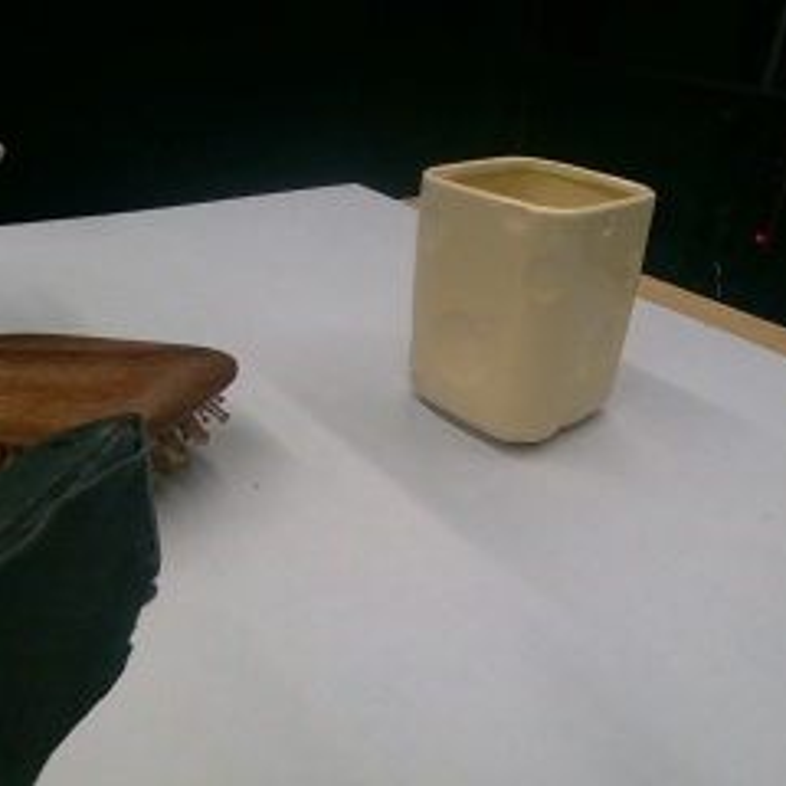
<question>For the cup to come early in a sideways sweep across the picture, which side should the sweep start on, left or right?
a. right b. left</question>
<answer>a.</answer>
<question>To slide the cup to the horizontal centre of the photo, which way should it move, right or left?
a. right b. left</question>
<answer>b.</answer>
